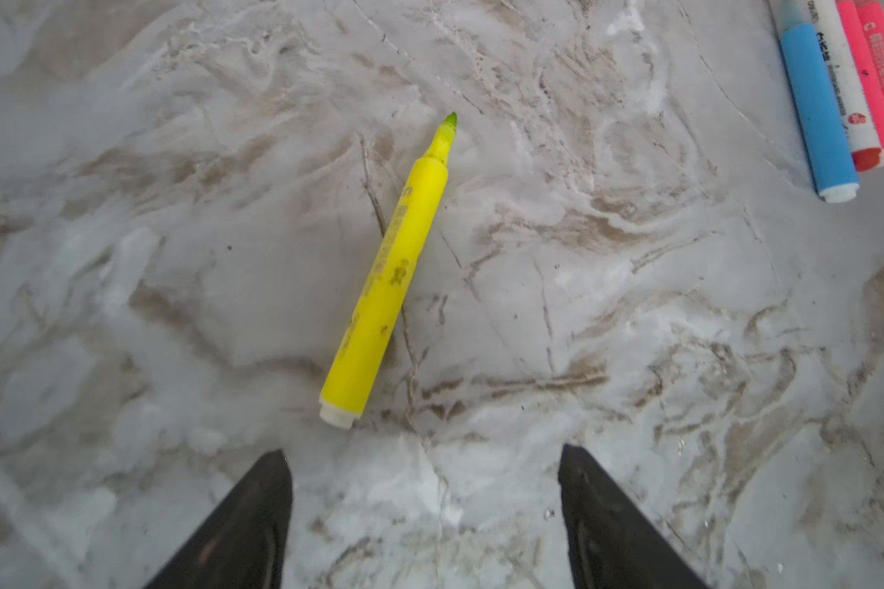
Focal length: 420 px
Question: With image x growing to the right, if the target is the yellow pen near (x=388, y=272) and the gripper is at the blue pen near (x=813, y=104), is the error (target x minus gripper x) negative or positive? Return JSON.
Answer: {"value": "negative"}

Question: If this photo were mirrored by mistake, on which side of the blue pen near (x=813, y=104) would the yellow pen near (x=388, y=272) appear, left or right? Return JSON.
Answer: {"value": "right"}

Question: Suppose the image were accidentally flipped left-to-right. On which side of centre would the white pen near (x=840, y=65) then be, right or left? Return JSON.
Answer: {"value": "left"}

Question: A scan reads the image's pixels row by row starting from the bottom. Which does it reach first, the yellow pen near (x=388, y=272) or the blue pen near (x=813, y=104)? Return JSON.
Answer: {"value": "the yellow pen"}

